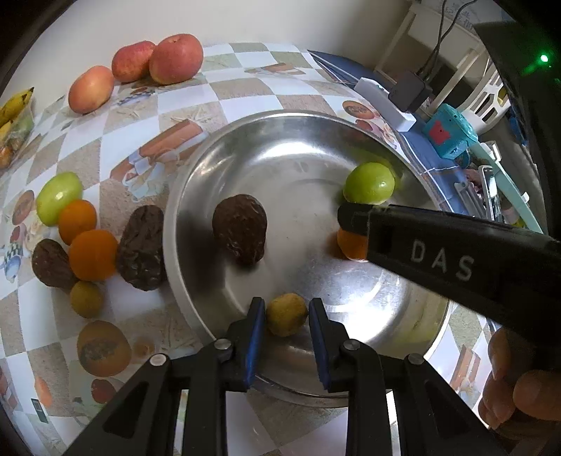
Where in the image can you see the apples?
(175, 59)

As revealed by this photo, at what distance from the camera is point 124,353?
0.332 feet

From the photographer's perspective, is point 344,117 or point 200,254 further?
point 344,117

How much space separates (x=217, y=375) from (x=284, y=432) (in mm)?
100

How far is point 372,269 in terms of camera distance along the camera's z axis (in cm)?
16.9

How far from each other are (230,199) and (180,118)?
4.98 inches

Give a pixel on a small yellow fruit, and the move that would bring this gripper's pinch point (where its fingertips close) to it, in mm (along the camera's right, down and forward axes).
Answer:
(286, 315), offset (2, 3, -16)

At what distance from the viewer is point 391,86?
37.7cm

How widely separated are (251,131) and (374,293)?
6.50 inches

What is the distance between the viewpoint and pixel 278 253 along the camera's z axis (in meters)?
0.153

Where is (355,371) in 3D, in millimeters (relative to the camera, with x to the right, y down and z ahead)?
(25, 44, 64)

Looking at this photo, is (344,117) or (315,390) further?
(344,117)

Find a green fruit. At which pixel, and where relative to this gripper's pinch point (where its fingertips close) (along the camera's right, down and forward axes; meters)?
(369, 183), offset (0.070, -0.086, 0.030)

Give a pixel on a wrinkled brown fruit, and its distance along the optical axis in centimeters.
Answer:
(239, 233), 12.4 centimeters

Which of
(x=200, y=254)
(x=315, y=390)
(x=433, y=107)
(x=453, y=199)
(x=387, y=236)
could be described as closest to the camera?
(x=387, y=236)

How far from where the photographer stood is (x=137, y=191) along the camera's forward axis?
0.463ft

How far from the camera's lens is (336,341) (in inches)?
3.15

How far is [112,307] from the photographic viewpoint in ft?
0.359

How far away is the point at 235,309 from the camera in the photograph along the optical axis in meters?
0.127

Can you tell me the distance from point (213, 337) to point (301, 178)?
5.69 inches

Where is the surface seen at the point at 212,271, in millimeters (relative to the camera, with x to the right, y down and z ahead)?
(-44, 15, 128)
